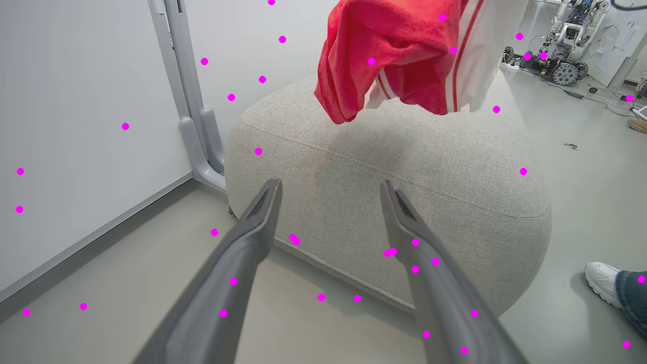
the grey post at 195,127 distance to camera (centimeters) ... 64.7
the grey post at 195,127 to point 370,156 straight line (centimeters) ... 50.6
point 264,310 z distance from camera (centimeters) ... 49.3
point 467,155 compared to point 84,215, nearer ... point 467,155
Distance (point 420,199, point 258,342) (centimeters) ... 39.1
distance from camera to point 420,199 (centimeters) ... 33.3
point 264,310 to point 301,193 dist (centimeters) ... 27.3
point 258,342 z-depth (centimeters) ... 44.5
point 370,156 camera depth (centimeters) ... 36.4
